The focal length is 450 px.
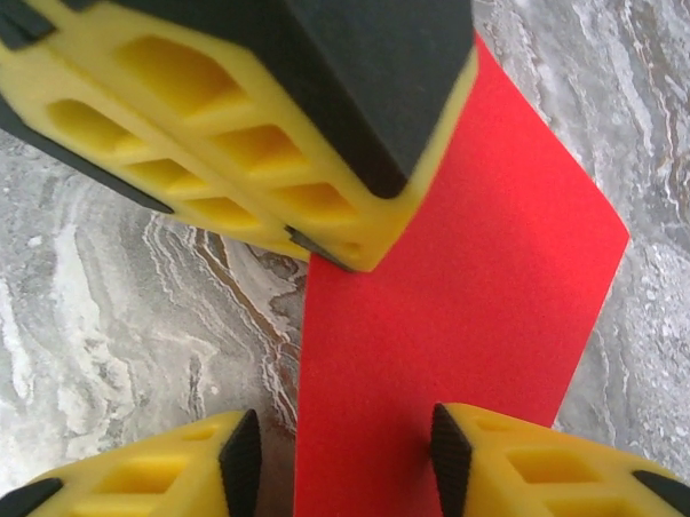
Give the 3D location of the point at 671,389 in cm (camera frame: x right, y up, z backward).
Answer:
(10.7, -4.3, -14.7)

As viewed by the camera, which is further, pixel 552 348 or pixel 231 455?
pixel 552 348

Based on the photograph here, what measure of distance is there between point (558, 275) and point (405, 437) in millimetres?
75

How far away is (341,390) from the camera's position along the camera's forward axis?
0.314ft

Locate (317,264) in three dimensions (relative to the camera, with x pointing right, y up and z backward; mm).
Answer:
(-6, -1, -93)

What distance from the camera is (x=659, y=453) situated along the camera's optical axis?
135mm

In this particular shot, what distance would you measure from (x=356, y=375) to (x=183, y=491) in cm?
4.5

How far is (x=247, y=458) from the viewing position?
84 mm

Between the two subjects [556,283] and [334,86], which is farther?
[556,283]

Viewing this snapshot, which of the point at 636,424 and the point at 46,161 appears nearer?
the point at 46,161

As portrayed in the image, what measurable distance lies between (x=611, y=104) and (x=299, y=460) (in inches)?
7.85

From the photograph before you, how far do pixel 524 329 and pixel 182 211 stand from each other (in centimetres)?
9.9

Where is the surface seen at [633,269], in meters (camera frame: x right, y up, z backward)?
(0.105, -0.004, -0.163)

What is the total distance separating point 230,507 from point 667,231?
18.7 centimetres

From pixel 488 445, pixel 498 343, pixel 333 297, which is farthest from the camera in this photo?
pixel 498 343

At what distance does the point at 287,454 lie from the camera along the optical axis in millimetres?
101

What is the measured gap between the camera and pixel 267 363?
0.353 feet

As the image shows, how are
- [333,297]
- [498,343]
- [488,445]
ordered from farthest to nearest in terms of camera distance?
1. [498,343]
2. [333,297]
3. [488,445]

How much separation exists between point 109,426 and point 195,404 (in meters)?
0.017

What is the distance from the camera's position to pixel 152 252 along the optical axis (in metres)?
0.109

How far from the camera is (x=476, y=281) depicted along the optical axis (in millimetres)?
122

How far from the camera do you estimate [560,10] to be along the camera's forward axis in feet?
0.700

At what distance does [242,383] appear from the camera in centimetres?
10.4
